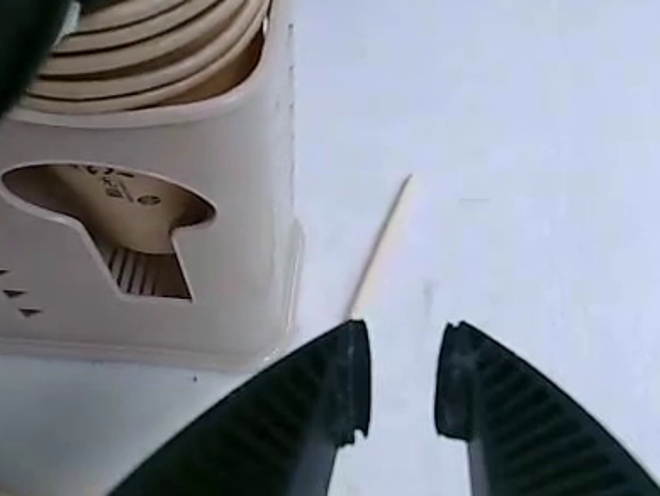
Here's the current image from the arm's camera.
As for the spot at pixel [296, 235] and the basket seen at [89, 303], the farther away is the spot at pixel [296, 235].
The real-world distance between the spot at pixel [151, 406] and the basket seen at [89, 303] is approximately 0.055 m.
The range from the camera to the spot at pixel [175, 360] is 0.289 m.
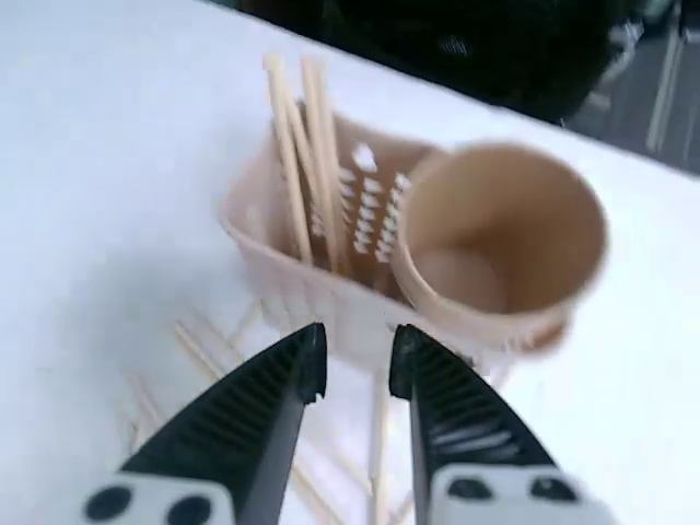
As for the spot at pixel [33, 304] and the spot at pixel [505, 114], the farther away is the spot at pixel [505, 114].
The real-world distance between the spot at pixel [505, 114] and the spot at pixel [211, 23] is approximately 0.263 m.
The range from the camera to the spot at pixel [610, 177] is 0.382 m.
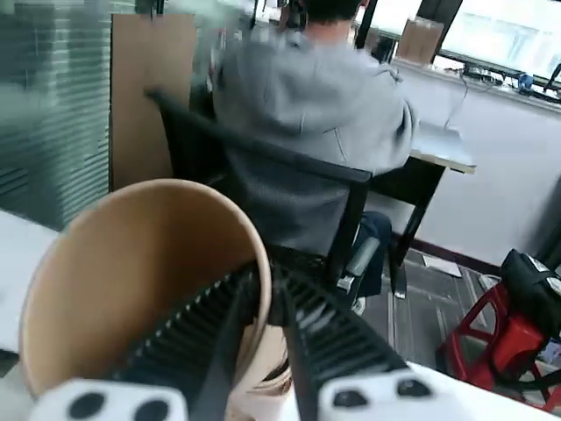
As for the held cup seen at [131, 281] and the spot at pixel [537, 333], the farther away is the spot at pixel [537, 333].
The real-world distance between the spot at pixel [464, 43] and the held cup seen at [131, 281] is approximately 2.442 m.
The range from the camera to the spot at pixel [325, 146] is 0.865 m.
